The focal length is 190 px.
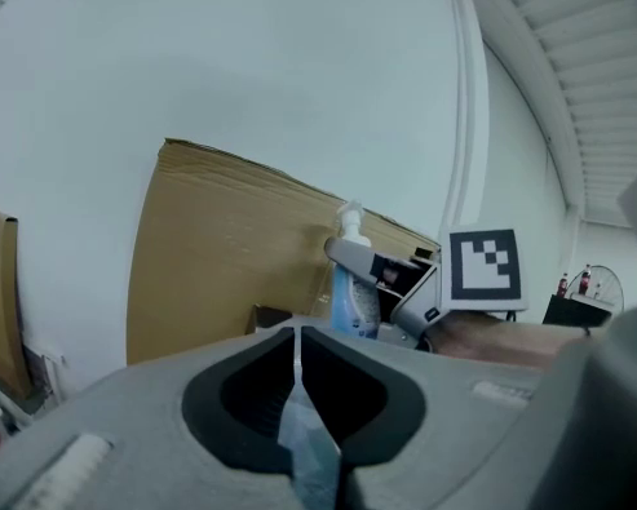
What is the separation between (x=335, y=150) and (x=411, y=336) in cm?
29.7

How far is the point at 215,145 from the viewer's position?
241 millimetres

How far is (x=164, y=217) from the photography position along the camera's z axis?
0.227m

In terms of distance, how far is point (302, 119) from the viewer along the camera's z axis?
0.915ft

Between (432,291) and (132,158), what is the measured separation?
0.414m

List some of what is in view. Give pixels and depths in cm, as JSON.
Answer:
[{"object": "bottle", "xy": [345, 293], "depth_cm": 20.3}]

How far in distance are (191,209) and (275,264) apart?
0.482 feet

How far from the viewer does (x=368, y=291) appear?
7.92 inches

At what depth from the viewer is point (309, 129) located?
286mm

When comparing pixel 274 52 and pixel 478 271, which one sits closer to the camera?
pixel 478 271

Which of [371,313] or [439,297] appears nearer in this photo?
[439,297]

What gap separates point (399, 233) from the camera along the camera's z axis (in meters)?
0.352

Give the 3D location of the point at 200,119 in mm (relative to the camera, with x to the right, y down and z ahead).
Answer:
(-180, -207, 226)

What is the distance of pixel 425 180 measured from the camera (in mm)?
391

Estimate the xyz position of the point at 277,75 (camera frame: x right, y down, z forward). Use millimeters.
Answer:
(-66, -305, 247)

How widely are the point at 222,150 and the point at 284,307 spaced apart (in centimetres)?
25.8

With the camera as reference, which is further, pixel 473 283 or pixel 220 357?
pixel 473 283

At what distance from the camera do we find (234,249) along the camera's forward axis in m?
0.268
